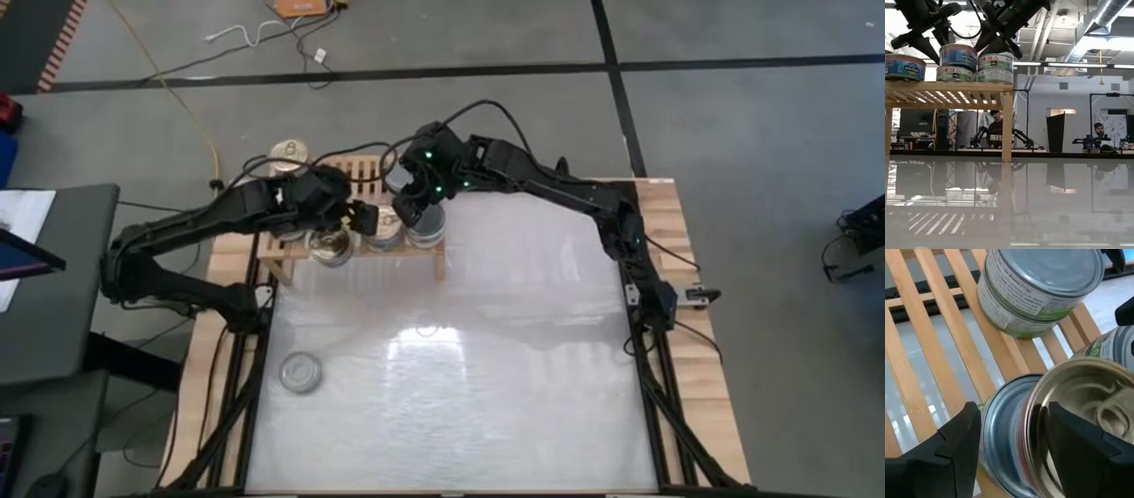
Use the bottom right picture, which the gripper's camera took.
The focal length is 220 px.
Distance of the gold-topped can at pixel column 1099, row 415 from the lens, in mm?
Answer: The gold-topped can at pixel column 1099, row 415 sits about 123 mm away.
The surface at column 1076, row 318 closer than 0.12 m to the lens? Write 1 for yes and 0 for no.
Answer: 0
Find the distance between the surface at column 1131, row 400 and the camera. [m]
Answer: Looks like 0.127 m.
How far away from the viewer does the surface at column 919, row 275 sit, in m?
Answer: Estimated at 0.202 m.
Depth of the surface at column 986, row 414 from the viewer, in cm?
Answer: 14.3 cm, roughly.
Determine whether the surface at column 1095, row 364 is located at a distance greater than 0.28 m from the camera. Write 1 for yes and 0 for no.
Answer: 0
